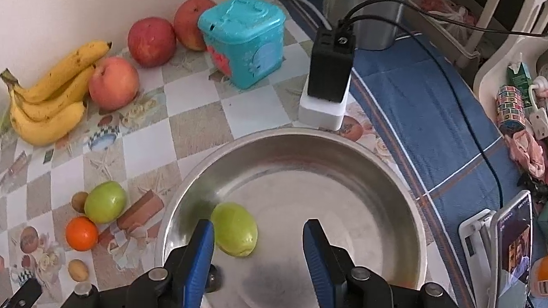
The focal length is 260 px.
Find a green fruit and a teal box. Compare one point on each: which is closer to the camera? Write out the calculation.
Green fruit: pixel (235, 228), depth ~ 19.9 cm
Teal box: pixel (242, 29), depth ~ 23.0 cm
Depths: 19.9 < 23.0
Closer: green fruit
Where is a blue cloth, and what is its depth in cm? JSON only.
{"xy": [404, 93], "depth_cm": 28.3}
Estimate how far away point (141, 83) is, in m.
0.327
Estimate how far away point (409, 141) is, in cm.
25.4
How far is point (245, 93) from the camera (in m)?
0.300
